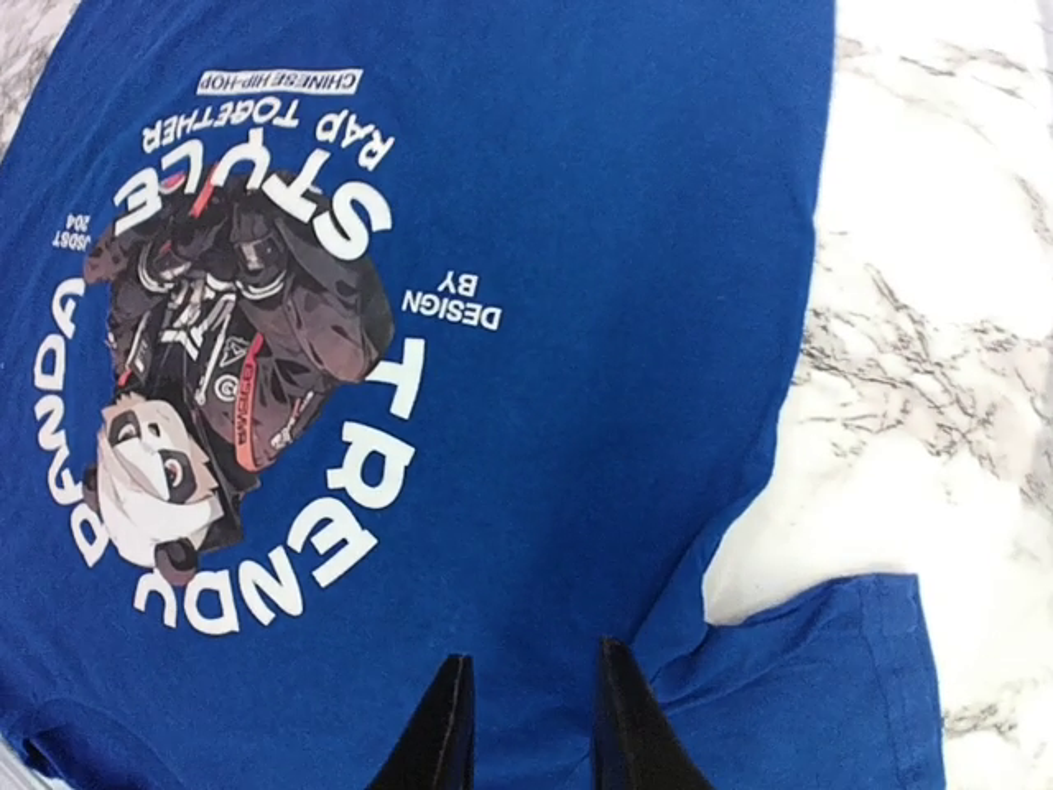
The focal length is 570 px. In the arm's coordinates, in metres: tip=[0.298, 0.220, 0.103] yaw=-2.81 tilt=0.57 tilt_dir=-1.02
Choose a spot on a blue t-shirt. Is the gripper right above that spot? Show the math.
Blue t-shirt: pixel (403, 303)
Where the gripper would land: (553, 575)
Offset right in the image ≈ -0.051 m
Offset up in the image ≈ 0.093 m
Image right, in the arm's axes = (cos(yaw), sin(yaw)) = (cos(-2.81), sin(-2.81)) = (-0.946, -0.326)
Image up, in the arm's axes = (-sin(yaw), cos(yaw)) = (0.326, -0.946)
Move = offset right × image right + offset up × image up = -0.051 × (-0.946, -0.326) + 0.093 × (0.326, -0.946) = (0.079, -0.071) m
Goal = tip + move = (0.298, 0.220) + (0.079, -0.071) = (0.377, 0.149) m
Distance to move = √(0.079² + (-0.071)²) = 0.106 m
Lined up (within 0.02 m)? 0.106 ≥ 0.02, so no
